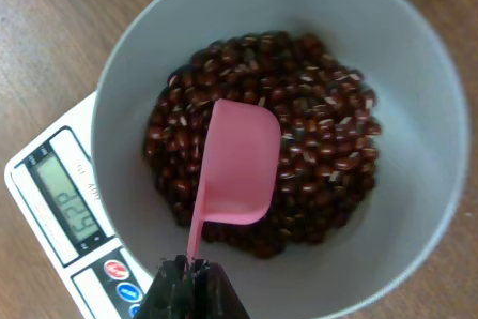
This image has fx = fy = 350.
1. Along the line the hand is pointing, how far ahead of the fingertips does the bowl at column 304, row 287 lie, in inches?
0.9
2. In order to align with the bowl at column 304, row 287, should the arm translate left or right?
right
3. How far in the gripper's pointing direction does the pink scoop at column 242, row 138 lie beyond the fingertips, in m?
0.033
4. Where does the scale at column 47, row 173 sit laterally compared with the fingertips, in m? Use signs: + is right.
-0.089
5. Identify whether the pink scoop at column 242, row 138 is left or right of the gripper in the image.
right
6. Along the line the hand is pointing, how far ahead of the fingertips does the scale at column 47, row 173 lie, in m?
0.107
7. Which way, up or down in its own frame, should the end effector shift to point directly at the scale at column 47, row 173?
down
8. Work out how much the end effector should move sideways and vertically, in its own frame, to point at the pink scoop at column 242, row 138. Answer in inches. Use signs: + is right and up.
(0.6, 1.1)
